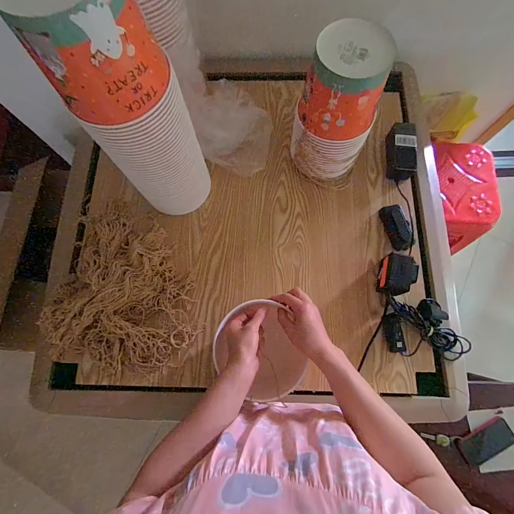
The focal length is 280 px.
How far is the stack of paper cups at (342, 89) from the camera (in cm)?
58.3
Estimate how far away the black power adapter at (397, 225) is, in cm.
64.7
